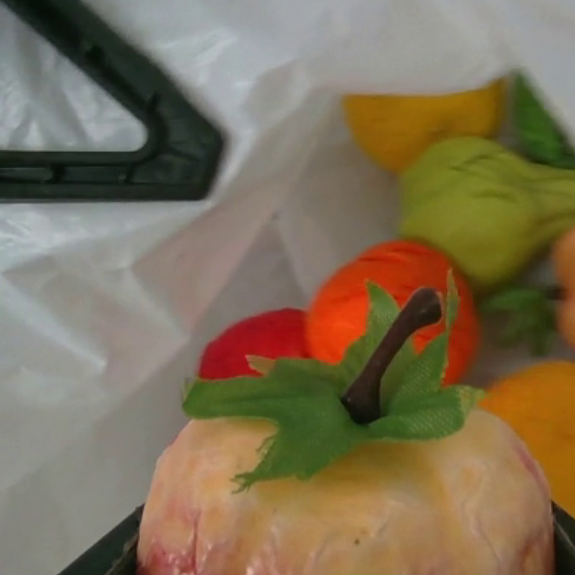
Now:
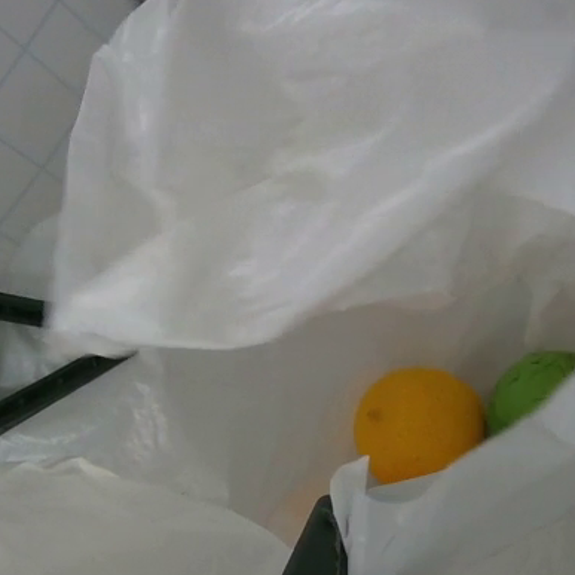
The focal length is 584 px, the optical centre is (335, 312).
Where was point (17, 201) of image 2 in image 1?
out of view
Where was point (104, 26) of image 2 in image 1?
out of view
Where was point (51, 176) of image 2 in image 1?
out of view
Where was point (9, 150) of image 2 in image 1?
out of view
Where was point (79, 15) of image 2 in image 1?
out of view
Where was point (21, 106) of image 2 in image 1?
out of view
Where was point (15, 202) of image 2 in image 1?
out of view
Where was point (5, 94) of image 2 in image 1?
out of view
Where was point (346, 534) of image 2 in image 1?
on the gripper
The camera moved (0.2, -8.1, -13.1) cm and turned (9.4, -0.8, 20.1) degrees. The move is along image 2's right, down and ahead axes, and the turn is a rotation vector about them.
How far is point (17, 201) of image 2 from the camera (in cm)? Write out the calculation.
Same point in image 1: out of view, so can't triangulate
Depth ≈ 61.3 cm
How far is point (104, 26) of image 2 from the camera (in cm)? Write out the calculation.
Same point in image 1: out of view, so can't triangulate
Depth ≈ 64.7 cm
